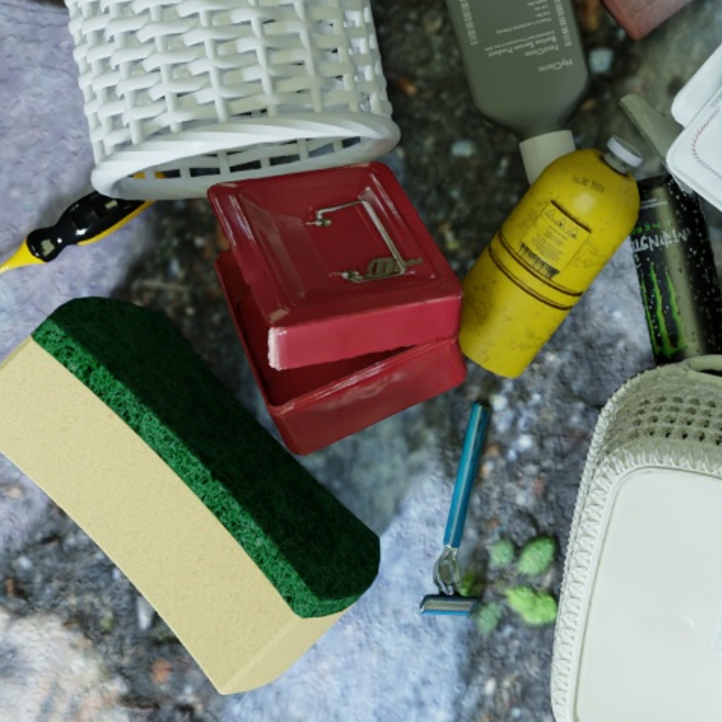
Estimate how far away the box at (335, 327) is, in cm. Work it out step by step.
Edge pixels: (237, 180), (335, 442)
Physical size ≈ 17.5 cm
Size in pixels = √((335 − 237)² + (442 − 180)²) = 280 px
Focal length ≈ 1390 px
Distance = focal length × physical size ÷ size in pixels = 1390 × 17.5 ÷ 280 = 86.9 cm
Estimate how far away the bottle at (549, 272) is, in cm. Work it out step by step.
Edge pixels: (630, 146), (467, 359)
Physical size ≈ 17.3 cm
Size in pixels = √((630 − 467)² + (359 − 146)²) = 268 px
Distance = focal length × physical size ÷ size in pixels = 1390 × 17.3 ÷ 268 = 89.7 cm
